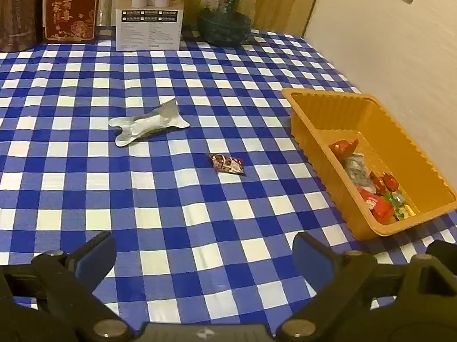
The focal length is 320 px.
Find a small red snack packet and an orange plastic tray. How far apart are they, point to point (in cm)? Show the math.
Small red snack packet: at (226, 164), depth ≈ 40.9 cm
Orange plastic tray: at (324, 118), depth ≈ 51.5 cm
Gap in the image plane ≈ 19.1 cm
Depth gap = 51.5 − 40.9 = 10.6 cm
Straight-line distance = √(gap in the image plane² + depth gap²) = √(19.1² + 10.6²) = 21.8 cm
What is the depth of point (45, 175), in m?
0.36
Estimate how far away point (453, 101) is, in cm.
44.3
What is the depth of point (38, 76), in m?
0.50
